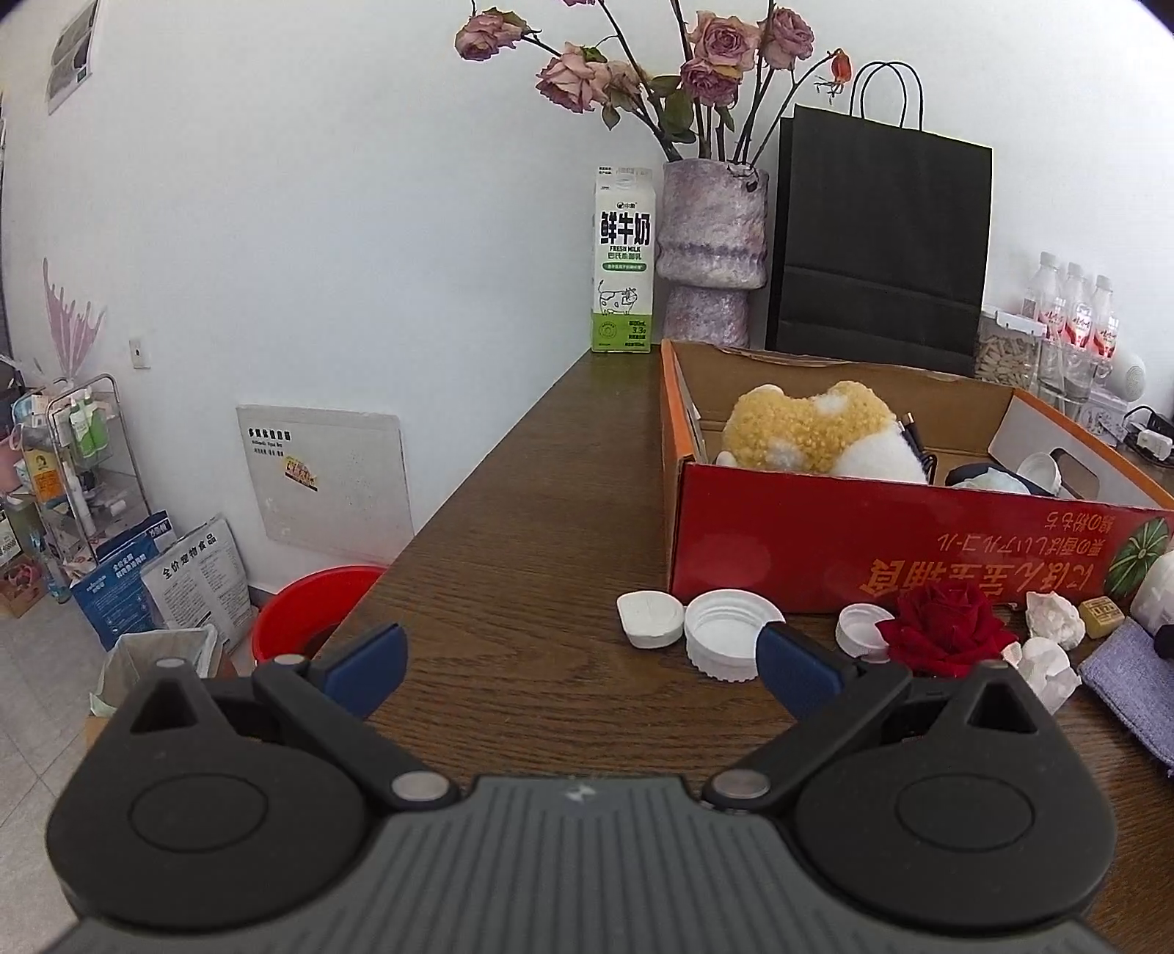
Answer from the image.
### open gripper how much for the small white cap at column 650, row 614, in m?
0.026

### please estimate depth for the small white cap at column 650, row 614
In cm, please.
21.9

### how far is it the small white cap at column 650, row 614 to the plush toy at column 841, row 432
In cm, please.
14.6

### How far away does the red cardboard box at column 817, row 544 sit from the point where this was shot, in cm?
21.0

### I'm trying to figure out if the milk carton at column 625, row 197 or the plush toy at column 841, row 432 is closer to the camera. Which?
plush toy

